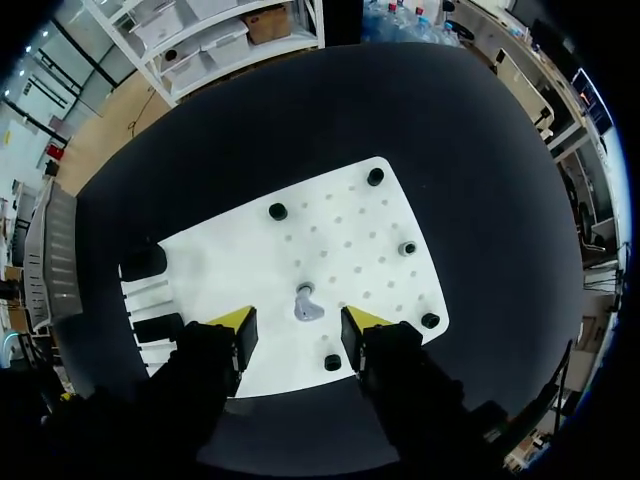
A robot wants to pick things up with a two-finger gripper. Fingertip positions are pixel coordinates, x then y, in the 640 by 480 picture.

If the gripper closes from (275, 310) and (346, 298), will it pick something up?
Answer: Yes

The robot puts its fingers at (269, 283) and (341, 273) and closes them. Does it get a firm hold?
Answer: No

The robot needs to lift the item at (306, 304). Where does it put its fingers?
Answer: [[283, 286], [339, 313]]

